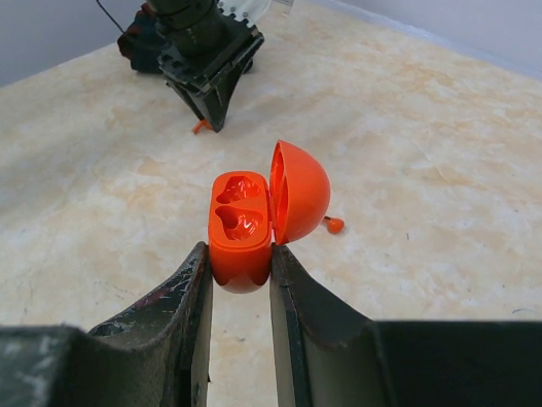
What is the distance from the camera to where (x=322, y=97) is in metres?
0.526

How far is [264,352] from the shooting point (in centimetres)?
30.0

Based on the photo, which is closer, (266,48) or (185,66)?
(185,66)

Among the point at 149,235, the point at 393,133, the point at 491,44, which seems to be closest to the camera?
the point at 149,235

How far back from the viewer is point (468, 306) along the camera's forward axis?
1.049 feet

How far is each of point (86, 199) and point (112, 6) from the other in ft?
1.474

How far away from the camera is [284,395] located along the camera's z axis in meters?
0.098

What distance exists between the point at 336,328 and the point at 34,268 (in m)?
0.365

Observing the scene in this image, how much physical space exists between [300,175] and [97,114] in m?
0.477

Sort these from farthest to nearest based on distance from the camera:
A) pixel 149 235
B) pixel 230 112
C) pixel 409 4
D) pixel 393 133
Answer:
1. pixel 409 4
2. pixel 230 112
3. pixel 393 133
4. pixel 149 235

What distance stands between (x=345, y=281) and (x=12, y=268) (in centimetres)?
29.9

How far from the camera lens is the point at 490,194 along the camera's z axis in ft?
1.311

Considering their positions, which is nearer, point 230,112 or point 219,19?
point 219,19

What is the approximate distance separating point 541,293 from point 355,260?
0.146m

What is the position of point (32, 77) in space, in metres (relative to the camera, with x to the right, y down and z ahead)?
(-0.368, -0.194, 0.600)

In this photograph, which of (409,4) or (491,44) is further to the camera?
(409,4)

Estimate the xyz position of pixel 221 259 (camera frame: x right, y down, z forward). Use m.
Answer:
(-0.015, 0.017, 0.122)

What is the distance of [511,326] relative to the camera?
0.035m

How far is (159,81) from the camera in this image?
573mm

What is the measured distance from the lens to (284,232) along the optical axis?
11.8 cm

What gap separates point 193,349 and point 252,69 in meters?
0.550

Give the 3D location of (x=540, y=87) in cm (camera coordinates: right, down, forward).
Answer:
(34.6, -15.0, 52.2)

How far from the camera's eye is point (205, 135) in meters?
0.481
